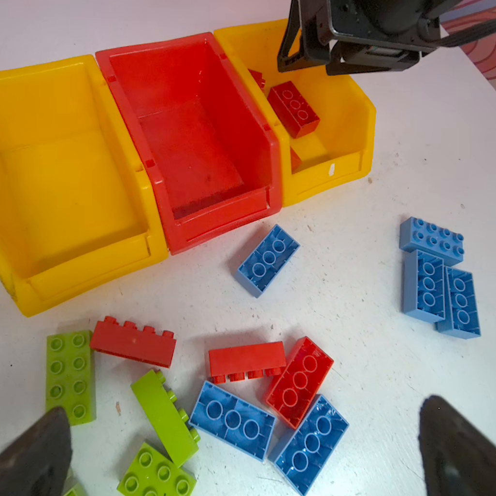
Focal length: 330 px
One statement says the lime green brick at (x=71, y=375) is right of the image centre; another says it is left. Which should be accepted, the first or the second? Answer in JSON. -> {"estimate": "the second"}
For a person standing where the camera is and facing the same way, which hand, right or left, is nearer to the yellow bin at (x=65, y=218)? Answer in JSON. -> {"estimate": "left"}
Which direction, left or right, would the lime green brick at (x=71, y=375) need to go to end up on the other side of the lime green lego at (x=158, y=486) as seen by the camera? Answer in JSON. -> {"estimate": "right"}
